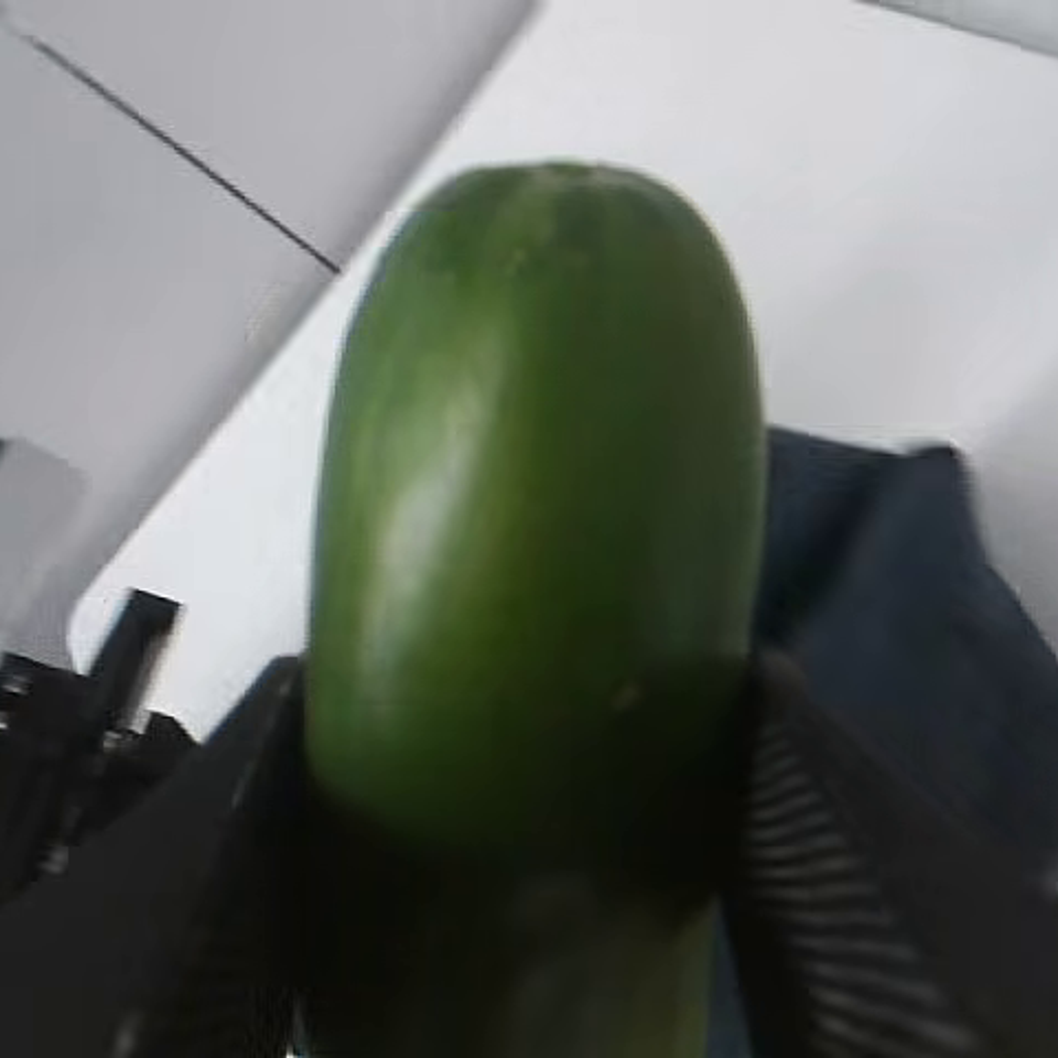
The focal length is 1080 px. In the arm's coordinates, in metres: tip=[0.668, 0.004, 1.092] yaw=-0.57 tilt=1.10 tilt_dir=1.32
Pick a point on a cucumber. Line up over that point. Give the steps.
Cucumber: pixel (538, 508)
Going straight down, the gripper lands at: (521, 715)
Error right in the image ≈ 0.024 m
Error up in the image ≈ -0.001 m
Image right, in the arm's axes = (cos(yaw), sin(yaw)) = (cos(-0.57), sin(-0.57)) = (0.842, -0.540)
Image up, in the arm's axes = (-sin(yaw), cos(yaw)) = (0.540, 0.842)
Move = error right * image right + error up * image up = 0.024 * (0.842, -0.540) + (-0.001) * (0.540, 0.842) = (0.020, -0.014) m
New position = tip + move = (0.668, 0.004) + (0.020, -0.014) = (0.688, -0.010) m
Length of the move = sqrt(0.020^2 + (-0.014)^2) = 0.024 m
Lined up already (within 0.02 m)? 0.024 >= 0.02, so no
